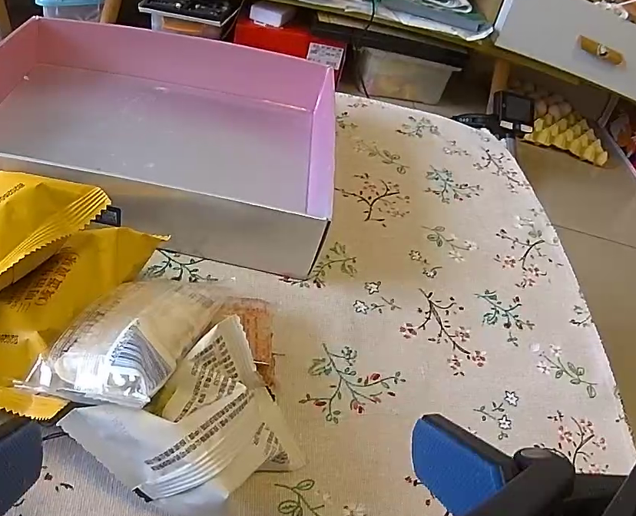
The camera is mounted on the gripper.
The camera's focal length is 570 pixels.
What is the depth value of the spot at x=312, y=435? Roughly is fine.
Looks like 253 mm.
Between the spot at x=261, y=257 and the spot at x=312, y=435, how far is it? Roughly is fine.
I get 105 mm.
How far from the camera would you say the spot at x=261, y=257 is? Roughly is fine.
Maybe 312 mm.
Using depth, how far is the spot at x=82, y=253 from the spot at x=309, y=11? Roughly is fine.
Approximately 1018 mm.
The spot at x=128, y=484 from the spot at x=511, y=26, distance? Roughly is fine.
The distance is about 1107 mm.
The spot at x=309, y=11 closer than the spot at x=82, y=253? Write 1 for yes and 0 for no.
0
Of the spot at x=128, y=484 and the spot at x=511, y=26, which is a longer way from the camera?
The spot at x=511, y=26, it's more distant.
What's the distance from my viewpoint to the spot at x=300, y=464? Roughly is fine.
238 mm, roughly.
